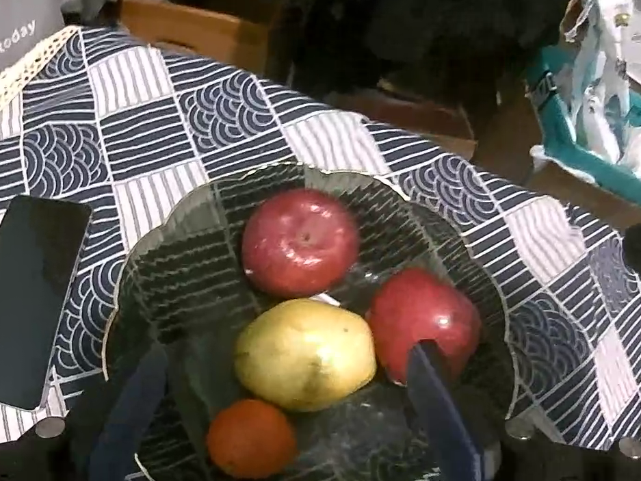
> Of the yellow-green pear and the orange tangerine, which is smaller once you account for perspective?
orange tangerine
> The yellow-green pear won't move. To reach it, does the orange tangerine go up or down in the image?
up
